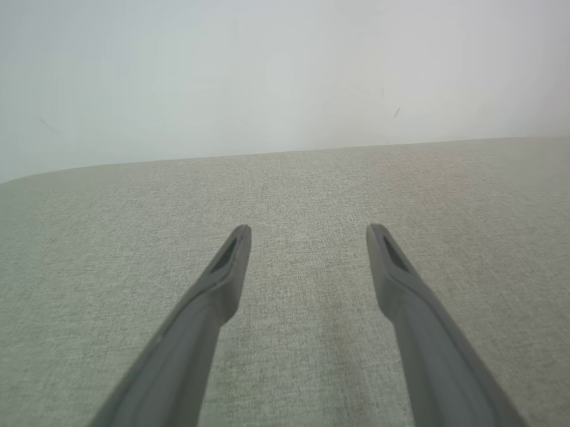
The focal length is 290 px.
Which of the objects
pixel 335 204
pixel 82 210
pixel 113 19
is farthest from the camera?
pixel 113 19

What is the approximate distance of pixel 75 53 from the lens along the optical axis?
0.43 meters

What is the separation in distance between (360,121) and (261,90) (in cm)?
18.3

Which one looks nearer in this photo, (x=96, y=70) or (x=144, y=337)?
(x=144, y=337)

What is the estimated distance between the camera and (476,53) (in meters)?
0.47

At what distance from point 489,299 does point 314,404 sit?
0.384ft

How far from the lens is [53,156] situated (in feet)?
1.65

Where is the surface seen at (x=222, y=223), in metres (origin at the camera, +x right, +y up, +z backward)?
(-0.049, -0.008, -0.227)

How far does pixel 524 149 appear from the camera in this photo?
0.34 meters

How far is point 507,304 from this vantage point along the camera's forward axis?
151 millimetres

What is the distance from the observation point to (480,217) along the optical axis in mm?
215

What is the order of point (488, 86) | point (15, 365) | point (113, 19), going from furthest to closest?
point (488, 86), point (113, 19), point (15, 365)

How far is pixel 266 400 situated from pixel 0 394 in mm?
131

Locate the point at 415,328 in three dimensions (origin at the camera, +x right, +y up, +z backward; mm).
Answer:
(32, -29, -67)

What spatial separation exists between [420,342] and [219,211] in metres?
0.20

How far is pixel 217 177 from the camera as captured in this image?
30.2 centimetres

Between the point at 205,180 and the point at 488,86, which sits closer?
the point at 205,180

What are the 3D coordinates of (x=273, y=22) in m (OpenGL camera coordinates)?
(-0.017, 0.285, -0.432)

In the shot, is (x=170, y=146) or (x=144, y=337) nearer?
(x=144, y=337)

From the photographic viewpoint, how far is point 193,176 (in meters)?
0.31

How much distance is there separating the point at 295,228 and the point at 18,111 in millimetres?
524

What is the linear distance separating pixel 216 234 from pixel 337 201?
0.10m

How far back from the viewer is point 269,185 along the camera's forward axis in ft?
0.90
